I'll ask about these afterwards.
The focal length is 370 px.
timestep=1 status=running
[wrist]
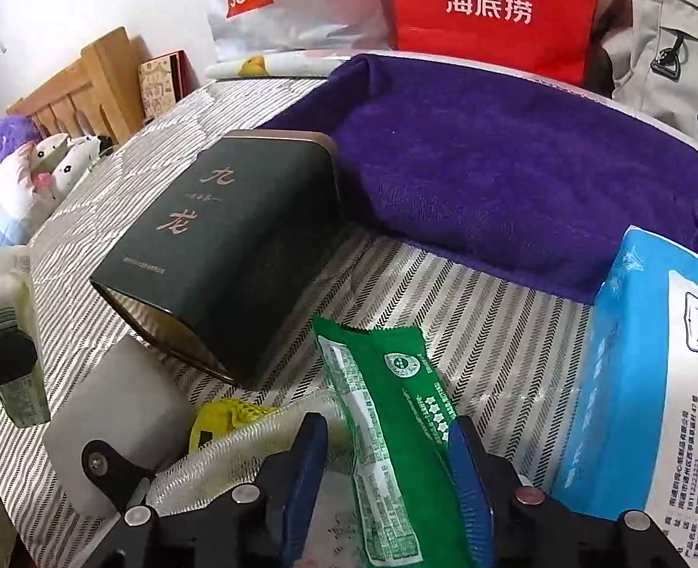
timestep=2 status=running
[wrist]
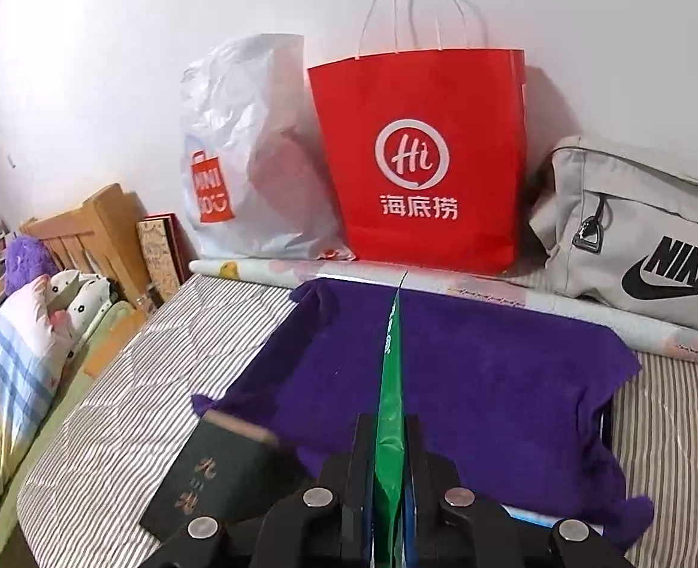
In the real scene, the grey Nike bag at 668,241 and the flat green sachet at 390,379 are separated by 34.7 centimeters, point to point.
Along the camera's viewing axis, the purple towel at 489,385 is 31.4 centimeters out.
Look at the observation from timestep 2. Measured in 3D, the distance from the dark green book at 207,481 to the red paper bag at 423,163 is 37.2 centimeters.
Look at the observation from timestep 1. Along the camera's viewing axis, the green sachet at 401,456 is 10.1 centimeters out.
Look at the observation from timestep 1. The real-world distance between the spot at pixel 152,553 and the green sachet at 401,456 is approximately 7.6 centimeters.
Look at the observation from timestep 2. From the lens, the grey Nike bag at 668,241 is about 26.6 centimeters away.
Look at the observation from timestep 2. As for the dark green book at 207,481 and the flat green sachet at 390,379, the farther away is the dark green book.
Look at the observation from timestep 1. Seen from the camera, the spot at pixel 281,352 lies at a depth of 17.8 centimeters.
